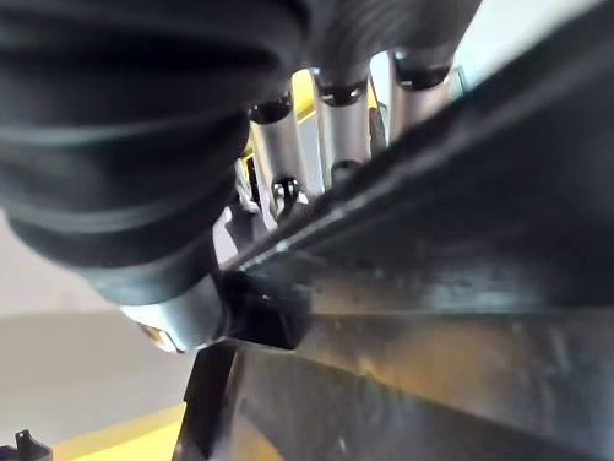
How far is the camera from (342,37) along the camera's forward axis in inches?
3.73

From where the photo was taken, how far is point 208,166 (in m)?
0.070

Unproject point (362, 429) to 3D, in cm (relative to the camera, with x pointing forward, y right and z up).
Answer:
(9.5, 1.3, -4.9)

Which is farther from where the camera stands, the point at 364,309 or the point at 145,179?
the point at 364,309

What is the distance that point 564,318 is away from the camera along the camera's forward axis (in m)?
0.060

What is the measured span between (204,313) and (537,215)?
0.247ft

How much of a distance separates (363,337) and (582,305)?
0.155ft

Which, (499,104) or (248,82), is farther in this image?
(248,82)

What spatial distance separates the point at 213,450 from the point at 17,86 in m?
0.171

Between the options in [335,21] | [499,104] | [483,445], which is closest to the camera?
[499,104]

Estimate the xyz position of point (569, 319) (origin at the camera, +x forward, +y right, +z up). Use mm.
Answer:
(59, 37, -13)

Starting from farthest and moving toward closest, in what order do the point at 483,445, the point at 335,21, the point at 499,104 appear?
the point at 335,21 → the point at 483,445 → the point at 499,104

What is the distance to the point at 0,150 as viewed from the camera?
0.059 meters

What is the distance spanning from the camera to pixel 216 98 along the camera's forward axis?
0.062 meters

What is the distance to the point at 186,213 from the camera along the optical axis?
0.073 meters

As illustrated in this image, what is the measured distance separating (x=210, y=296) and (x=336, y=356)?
0.125ft

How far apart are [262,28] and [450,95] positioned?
3.24 inches

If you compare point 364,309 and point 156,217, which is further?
point 364,309

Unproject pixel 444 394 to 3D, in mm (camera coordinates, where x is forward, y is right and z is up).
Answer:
(73, 25, -30)

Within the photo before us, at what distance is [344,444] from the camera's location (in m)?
0.100

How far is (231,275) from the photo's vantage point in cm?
10.3

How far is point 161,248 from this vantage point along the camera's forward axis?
2.92 inches
